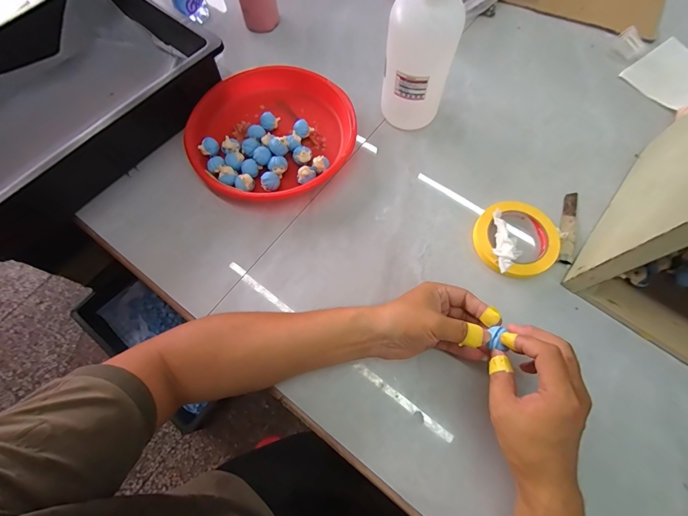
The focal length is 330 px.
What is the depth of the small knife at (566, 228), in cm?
46.7
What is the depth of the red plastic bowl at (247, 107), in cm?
52.4
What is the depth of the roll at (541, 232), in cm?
45.6
